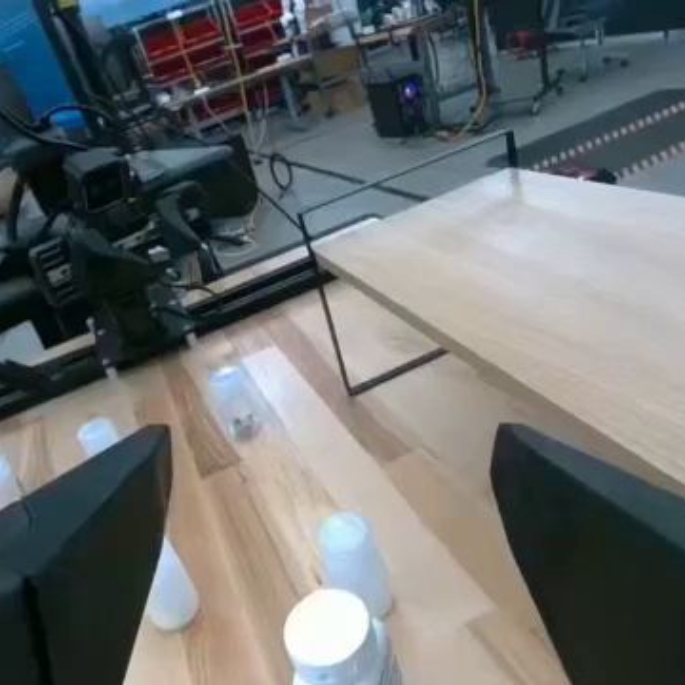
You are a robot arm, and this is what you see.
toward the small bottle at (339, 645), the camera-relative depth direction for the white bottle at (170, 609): closer
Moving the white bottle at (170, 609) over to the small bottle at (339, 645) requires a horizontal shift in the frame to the right.
